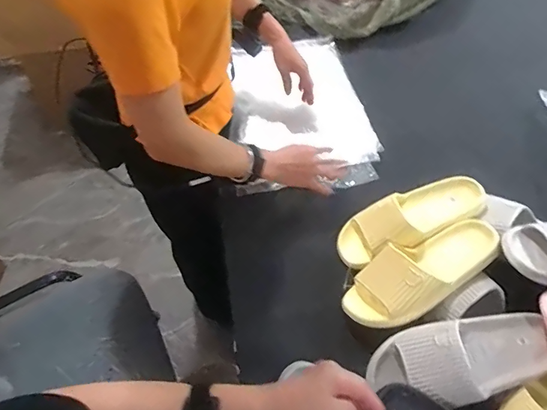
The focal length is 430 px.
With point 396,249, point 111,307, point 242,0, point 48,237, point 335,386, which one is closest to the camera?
point 335,386

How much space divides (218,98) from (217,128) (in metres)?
0.059

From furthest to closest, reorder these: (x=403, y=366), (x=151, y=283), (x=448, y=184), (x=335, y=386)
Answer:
(x=151, y=283)
(x=448, y=184)
(x=403, y=366)
(x=335, y=386)

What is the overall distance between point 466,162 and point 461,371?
1.511ft

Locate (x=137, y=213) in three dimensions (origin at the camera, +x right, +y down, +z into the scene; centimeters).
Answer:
(-59.9, 3.6, 189.1)

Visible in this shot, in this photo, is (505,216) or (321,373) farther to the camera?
(505,216)

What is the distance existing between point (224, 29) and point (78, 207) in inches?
60.29

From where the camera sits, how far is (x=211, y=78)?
719 mm

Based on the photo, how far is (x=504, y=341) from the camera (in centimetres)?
58.7

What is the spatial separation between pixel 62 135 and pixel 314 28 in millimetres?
1482

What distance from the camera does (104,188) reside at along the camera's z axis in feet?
6.474

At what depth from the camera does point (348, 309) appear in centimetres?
67.1

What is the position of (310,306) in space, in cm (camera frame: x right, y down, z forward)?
(6.0, 16.0, 68.1)

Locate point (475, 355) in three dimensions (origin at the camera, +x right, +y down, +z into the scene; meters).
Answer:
(0.278, 0.206, 0.589)

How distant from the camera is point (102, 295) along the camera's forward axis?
1063 mm

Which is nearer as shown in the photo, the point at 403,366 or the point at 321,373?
the point at 321,373

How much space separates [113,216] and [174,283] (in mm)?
491

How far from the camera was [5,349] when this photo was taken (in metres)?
1.021

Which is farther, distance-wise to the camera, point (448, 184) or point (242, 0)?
point (242, 0)

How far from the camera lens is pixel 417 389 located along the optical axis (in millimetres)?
541

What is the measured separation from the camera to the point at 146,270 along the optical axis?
170.9 centimetres

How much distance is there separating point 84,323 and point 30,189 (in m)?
1.275

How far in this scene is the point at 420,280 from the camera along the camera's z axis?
2.037 ft
